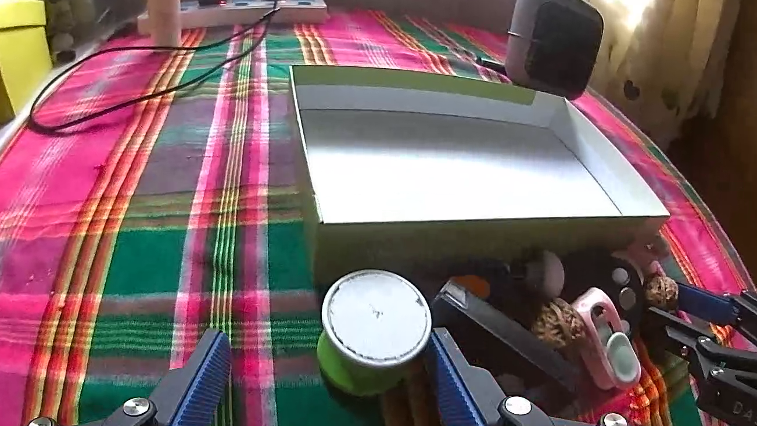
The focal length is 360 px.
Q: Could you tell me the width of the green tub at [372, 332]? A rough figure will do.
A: approximately 3 cm
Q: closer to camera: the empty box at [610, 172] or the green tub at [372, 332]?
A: the green tub
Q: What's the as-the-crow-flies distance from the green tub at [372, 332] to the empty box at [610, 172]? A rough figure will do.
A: approximately 25 cm
